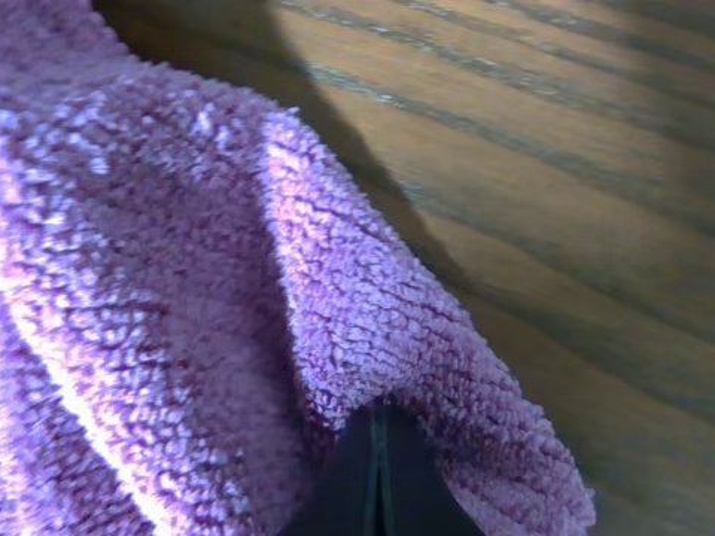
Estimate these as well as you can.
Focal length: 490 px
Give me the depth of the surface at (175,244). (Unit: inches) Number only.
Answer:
3.7
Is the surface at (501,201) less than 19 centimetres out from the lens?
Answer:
yep
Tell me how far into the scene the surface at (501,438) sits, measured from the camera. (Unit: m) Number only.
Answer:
0.088
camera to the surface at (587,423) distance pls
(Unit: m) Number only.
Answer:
0.093
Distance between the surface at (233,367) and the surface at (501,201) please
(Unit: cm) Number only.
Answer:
6.2
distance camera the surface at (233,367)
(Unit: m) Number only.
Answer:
0.096
